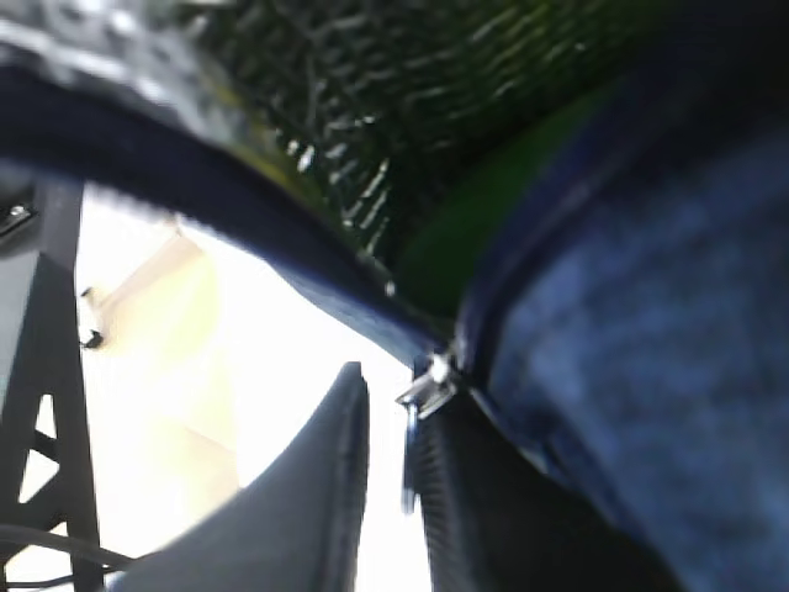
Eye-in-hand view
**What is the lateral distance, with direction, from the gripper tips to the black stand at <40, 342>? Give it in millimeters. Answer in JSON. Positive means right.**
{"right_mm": -198}

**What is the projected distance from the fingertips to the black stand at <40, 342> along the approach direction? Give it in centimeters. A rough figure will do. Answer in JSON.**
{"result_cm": 21}

